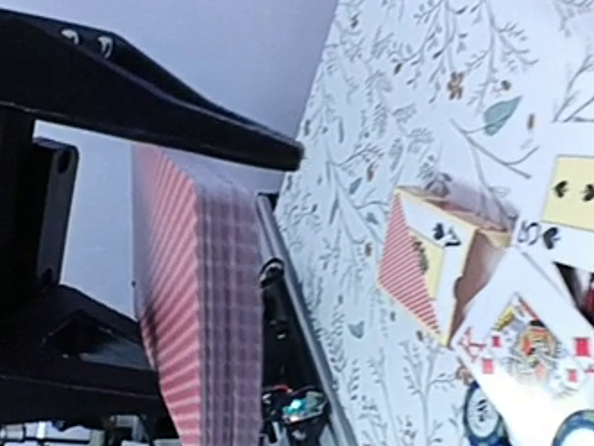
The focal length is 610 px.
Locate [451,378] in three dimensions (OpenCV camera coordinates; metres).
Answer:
(0.086, 0.087, 0.326)

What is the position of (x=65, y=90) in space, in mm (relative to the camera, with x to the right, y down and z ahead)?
(-50, -29, 123)

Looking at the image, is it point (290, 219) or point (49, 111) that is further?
point (290, 219)

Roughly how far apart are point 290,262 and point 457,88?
0.292 metres

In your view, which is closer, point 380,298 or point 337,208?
point 380,298

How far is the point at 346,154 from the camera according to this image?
1.619 feet

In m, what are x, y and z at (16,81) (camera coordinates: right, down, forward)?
(-0.060, -0.031, 0.120)

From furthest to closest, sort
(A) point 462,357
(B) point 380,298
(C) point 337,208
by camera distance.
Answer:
(C) point 337,208 → (B) point 380,298 → (A) point 462,357

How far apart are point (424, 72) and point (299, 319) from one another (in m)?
0.262

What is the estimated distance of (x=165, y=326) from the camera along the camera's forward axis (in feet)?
0.431

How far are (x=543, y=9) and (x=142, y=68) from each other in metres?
0.211

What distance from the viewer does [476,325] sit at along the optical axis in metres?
0.285

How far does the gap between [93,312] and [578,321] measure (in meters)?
0.188

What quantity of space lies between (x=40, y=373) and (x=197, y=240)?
73mm

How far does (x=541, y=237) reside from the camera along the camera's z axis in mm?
257

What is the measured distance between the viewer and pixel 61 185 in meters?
0.178

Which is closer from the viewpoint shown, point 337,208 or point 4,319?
point 4,319

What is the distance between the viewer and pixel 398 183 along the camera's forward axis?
1.341ft

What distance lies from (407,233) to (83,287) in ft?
1.675

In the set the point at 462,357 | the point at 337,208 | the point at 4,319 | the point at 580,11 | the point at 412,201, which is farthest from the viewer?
the point at 337,208

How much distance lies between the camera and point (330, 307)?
1.616 feet

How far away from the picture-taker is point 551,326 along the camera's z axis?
246 mm

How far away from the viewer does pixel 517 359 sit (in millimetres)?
260
